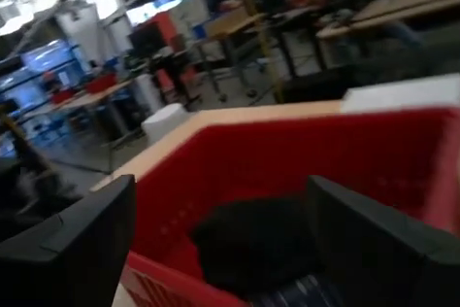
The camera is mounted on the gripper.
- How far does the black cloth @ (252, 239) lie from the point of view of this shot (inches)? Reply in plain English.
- Close to 19.4 inches.
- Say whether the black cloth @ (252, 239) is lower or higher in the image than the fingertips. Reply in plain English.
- The black cloth @ (252, 239) is lower in the image.
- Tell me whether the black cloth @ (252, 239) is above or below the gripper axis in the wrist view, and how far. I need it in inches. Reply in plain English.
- 10.6 inches down relative to the gripper axis.
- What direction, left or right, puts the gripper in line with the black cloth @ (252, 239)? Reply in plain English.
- From what I can see, right.
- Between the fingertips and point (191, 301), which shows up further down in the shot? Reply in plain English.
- In the shot, point (191, 301) appears further down.
